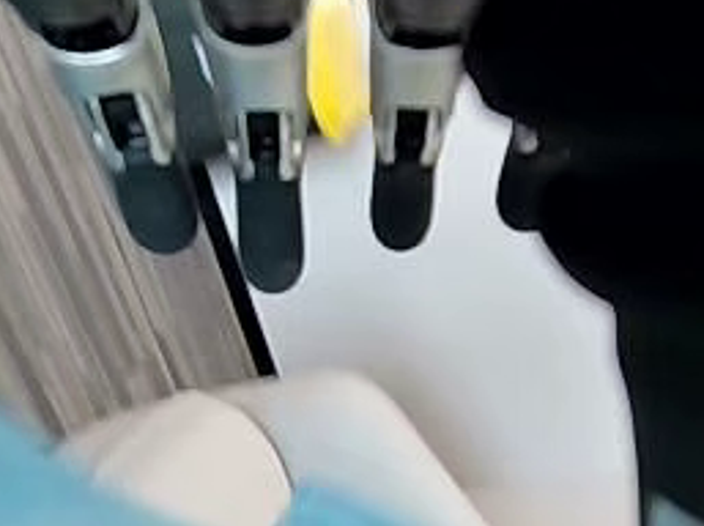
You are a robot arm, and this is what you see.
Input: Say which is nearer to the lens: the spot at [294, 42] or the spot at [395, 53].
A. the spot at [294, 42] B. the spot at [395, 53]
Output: A
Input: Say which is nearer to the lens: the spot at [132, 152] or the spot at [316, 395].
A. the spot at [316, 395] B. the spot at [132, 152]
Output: B
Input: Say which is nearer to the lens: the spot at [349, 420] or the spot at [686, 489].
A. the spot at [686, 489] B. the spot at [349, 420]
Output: A
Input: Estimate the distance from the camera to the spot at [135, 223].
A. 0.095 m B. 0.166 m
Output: B
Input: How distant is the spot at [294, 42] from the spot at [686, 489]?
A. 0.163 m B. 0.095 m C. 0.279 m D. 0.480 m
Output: B
